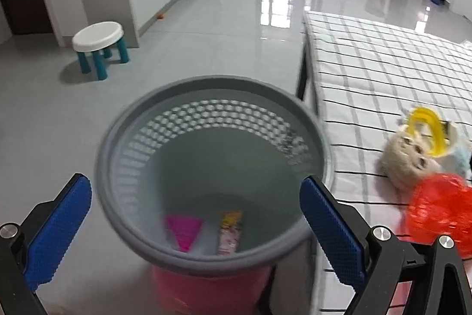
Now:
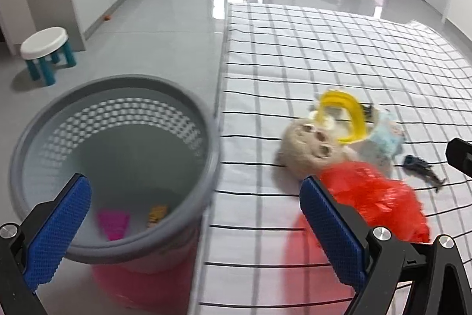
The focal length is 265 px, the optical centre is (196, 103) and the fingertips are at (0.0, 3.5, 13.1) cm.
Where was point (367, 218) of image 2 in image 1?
[456, 227]
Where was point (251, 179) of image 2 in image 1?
[358, 188]
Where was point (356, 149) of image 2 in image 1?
[440, 163]
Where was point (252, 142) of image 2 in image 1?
[354, 152]
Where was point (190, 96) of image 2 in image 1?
[296, 102]
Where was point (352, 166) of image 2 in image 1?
[446, 178]
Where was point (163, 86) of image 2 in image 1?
[264, 89]
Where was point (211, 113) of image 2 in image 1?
[320, 121]
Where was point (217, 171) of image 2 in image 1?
[333, 180]
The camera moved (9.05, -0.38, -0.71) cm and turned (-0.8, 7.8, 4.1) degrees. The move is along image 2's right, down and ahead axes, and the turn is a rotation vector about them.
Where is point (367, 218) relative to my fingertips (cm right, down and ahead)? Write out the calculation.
Same point in image 1: (456, 227)
Lens distortion: too large to triangulate
Depth ~ 14.5 cm
Right of the camera ~ 12.1 cm
Down from the camera ~ 8.2 cm
Offset = (right, down, depth) - fingertips = (12.1, 8.2, 14.5) - (0.0, 3.5, 13.1) = (12.1, 4.7, 1.4) cm
If I closed now, would that point be between the fingertips? no
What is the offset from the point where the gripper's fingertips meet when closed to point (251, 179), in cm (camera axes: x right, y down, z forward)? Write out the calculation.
Same point in image 1: (358, 188)
Lens distortion: too large to triangulate
Depth ~ 27.0 cm
Right of the camera ~ 5.9 cm
Down from the camera ~ 8.1 cm
Offset = (right, down, depth) - fingertips = (5.9, 8.1, 27.0) - (0.0, 3.5, 13.1) = (5.9, 4.6, 13.9) cm
If I closed now, would that point be between the fingertips? no
